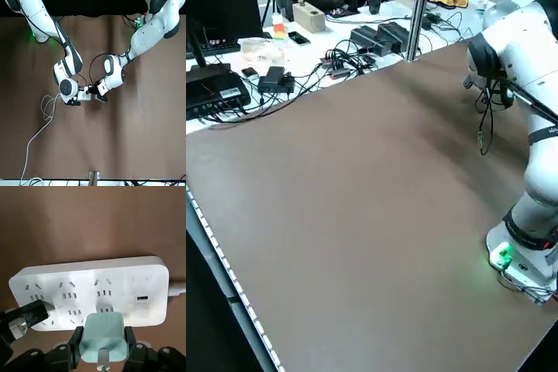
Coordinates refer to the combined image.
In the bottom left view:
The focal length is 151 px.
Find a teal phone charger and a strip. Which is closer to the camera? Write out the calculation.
Teal phone charger: at (103, 334), depth ≈ 13.0 cm
Strip: at (89, 283), depth ≈ 16.8 cm
Compare the depths: 13.0 < 16.8
Closer to the camera: teal phone charger
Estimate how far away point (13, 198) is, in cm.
15.4
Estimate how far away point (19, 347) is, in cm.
26.1
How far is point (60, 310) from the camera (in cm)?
18.7
